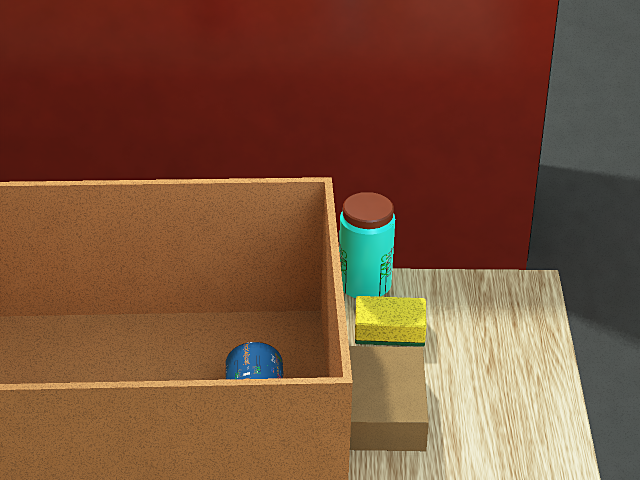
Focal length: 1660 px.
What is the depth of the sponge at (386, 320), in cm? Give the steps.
Real size ≈ 9.4 cm
Endpoints: (355, 319), (425, 322)
Size in pixels = √((425 − 355)² + (322 − 319)²) = 70 px
Distance from the camera = focal length × real size ÷ size in pixels = 1660 × 9.4 ÷ 70 = 222.9 cm
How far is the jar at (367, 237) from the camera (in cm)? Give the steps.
Real size ≈ 14.4 cm
Endpoints: (367, 192), (367, 295)
Size in pixels = 295 − 192 = 103 px
Distance from the camera = focal length × real size ÷ size in pixels = 1660 × 14.4 ÷ 103 = 232.1 cm
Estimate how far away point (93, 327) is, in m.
2.249
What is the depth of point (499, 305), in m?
2.309
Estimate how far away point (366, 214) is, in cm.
223.9
